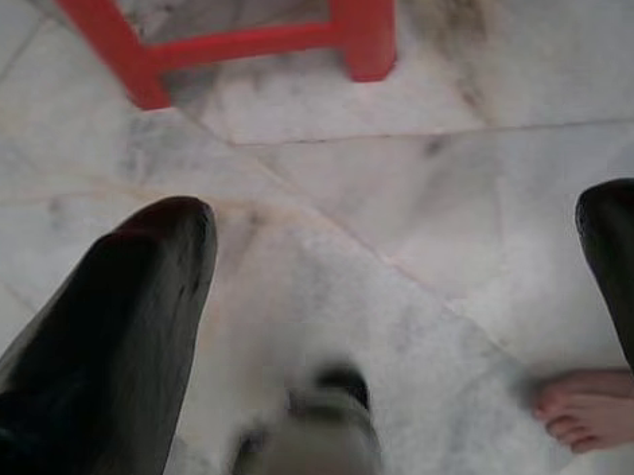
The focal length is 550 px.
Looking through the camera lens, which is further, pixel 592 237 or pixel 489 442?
pixel 489 442

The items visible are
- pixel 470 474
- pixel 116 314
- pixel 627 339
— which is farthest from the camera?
pixel 470 474

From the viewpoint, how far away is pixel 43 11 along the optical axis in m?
0.740

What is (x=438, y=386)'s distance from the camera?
24.87 inches

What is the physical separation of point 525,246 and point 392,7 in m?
0.309

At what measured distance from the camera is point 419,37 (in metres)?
0.667

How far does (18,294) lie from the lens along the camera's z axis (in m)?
0.690

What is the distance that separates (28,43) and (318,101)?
420mm

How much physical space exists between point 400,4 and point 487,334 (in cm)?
41.3

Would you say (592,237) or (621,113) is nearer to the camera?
(592,237)

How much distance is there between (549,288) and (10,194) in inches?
26.89

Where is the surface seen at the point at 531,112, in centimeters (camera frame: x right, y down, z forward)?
(25.6, -15.0, 65.0)

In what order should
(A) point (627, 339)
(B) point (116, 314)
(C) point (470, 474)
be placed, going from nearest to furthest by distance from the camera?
(B) point (116, 314) → (A) point (627, 339) → (C) point (470, 474)

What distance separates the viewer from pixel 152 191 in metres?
0.685

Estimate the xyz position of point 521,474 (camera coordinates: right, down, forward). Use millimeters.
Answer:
(226, 262, 622)

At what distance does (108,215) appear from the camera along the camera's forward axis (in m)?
0.687

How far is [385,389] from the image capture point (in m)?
0.636

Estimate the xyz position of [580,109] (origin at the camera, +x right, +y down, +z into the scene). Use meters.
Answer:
(0.314, -0.152, 0.646)

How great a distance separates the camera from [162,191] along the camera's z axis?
0.685 m

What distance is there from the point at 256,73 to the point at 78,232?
11.94 inches

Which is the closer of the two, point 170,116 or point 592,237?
point 592,237

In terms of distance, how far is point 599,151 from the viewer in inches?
25.22

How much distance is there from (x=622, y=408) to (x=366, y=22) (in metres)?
0.480
